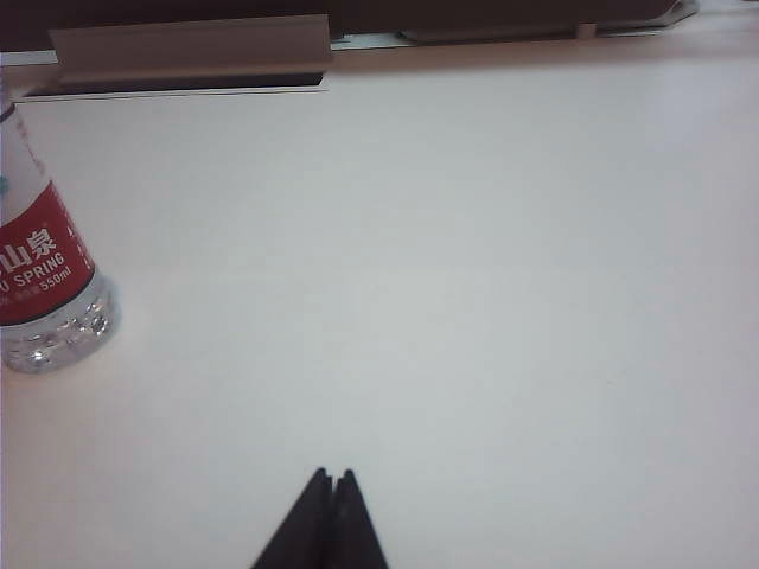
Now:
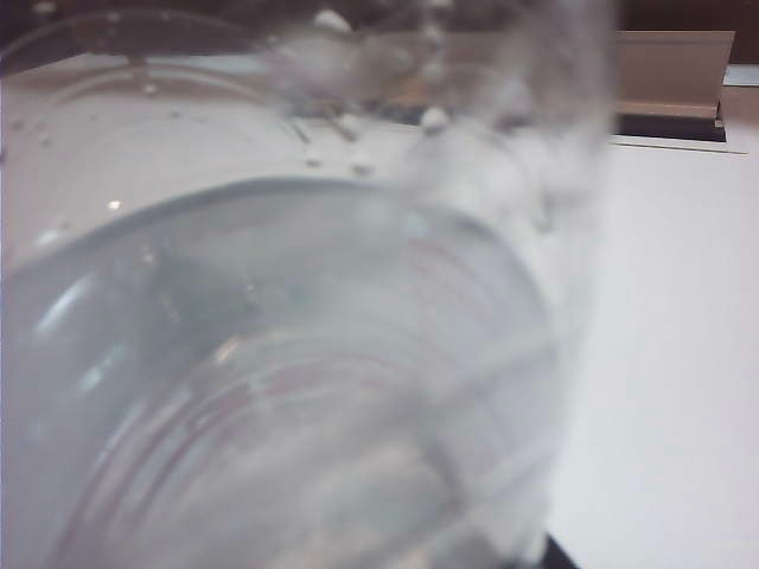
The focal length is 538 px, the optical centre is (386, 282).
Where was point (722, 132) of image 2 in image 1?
[320, 79]
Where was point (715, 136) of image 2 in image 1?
[313, 82]
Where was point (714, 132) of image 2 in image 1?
[317, 80]
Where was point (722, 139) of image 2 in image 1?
[317, 83]
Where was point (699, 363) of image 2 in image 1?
[237, 189]
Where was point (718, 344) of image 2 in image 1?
[250, 181]
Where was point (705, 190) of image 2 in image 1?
[290, 113]
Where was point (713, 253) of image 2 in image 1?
[273, 143]
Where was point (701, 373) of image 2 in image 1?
[235, 193]
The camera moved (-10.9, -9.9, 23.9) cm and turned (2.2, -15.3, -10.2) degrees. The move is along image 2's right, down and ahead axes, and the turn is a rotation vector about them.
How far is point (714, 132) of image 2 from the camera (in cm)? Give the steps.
Match in image 1: (317, 80)
Lens distortion: small
With the camera's turn undone = (317, 80) rotated by (-2.2, 15.3, 10.2) degrees = (496, 105)
Disparity in x = 496 - 714 = -218 px
Pixels from centre = 496 - 386 = 110 px
Depth = (focal length * move right - pixels from centre * move ahead) / disparity = (538 * (-10.9) - 110 * 23.9) / (-218) = (-5864.2 - 2629) / (-218) = -8493.2 / (-218) = 39.0 cm
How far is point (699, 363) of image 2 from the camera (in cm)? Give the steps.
Match in image 1: (237, 189)
Lens distortion: small
With the camera's turn undone = (237, 189) rotated by (-2.2, 15.3, 10.2) degrees = (400, 201)
Disparity in x = 400 - 699 = -299 px
Pixels from centre = 400 - 386 = 14 px
Depth = (focal length * move right - pixels from centre * move ahead) / disparity = (538 * (-10.9) - 14 * 23.9) / (-299) = (-5864.2 - 334.6) / (-299) = -6198.8 / (-299) = 20.7 cm
